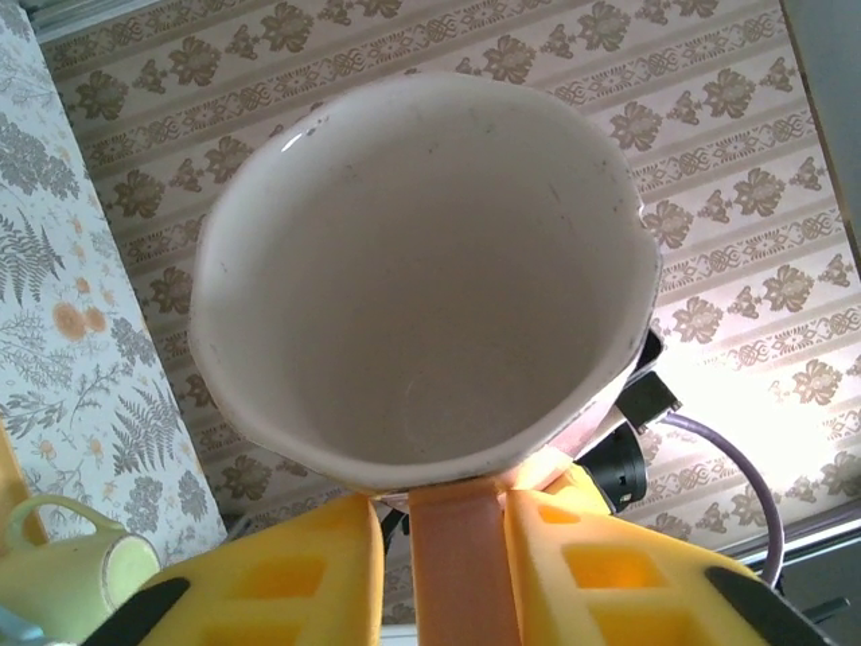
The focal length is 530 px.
How far away along the pointing direction is the yellow mug at (63,586) from the gripper fingertips in inches? Answer: 5.8 inches
how far is the yellow mug at (63,586) off the gripper centerline, left or right in inches? Answer: 9.2 inches to the left
how much up/down does the arm need to go, in the gripper's own frame, to face the yellow mug at (63,586) straight on
Give it in inches. Answer: 8.5 inches down
